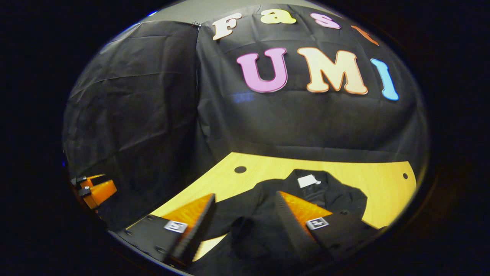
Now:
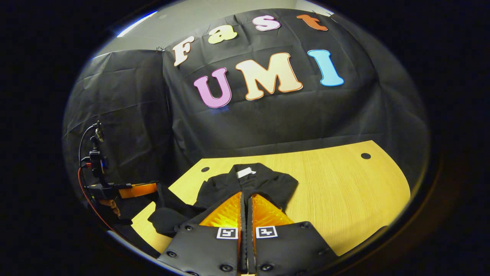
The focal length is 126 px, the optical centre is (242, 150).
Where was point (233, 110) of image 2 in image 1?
[284, 99]
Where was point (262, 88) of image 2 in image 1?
[327, 82]
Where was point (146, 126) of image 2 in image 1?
[165, 101]
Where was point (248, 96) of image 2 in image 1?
[309, 86]
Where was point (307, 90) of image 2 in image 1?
[370, 97]
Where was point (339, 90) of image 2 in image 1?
[395, 105]
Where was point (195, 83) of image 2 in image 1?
[239, 60]
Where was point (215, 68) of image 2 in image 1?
[270, 47]
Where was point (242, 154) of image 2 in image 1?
[281, 154]
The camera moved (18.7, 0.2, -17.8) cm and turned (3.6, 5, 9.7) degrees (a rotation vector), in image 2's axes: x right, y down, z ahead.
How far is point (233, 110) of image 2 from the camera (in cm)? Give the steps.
Match in image 1: (284, 99)
Lens distortion: too large to triangulate
Estimated depth ≈ 82.2 cm
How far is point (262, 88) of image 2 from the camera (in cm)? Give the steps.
Match in image 1: (327, 82)
Lens distortion: too large to triangulate
Estimated depth ≈ 68.7 cm
